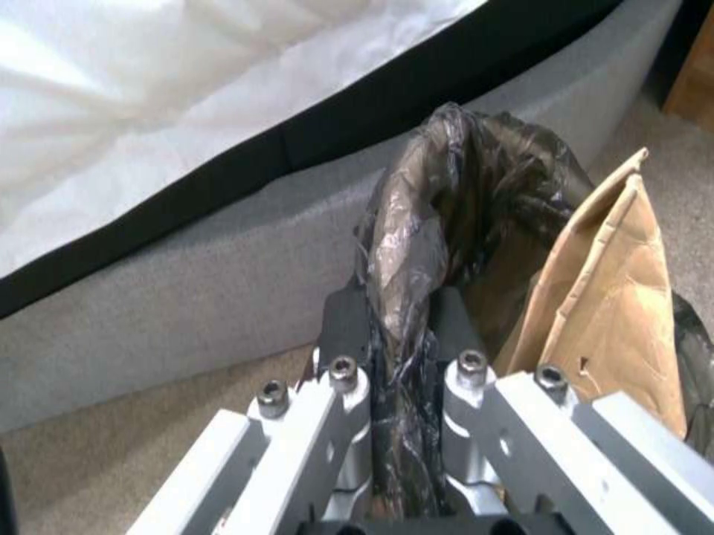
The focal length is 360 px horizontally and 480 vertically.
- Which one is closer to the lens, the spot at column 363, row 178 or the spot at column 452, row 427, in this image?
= spot at column 452, row 427
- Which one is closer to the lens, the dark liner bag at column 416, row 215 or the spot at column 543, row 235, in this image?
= dark liner bag at column 416, row 215
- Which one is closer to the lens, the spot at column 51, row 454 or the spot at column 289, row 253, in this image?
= spot at column 289, row 253
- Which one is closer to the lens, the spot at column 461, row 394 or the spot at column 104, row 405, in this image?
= spot at column 461, row 394
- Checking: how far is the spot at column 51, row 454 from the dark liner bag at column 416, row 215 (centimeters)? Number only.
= 62.0
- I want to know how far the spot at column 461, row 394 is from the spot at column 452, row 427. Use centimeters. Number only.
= 0.9
